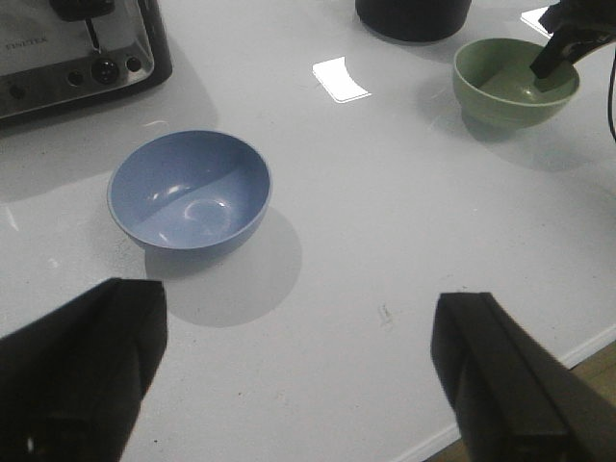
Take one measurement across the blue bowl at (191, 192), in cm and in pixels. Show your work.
Real size ≈ 13.3 cm
Opposite edges: (109, 182), (268, 198)
Apparent size = √((268 - 109)² + (198 - 182)²) = 160 px
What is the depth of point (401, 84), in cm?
59.6
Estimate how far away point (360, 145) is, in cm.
52.2
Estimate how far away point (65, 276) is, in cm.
40.4
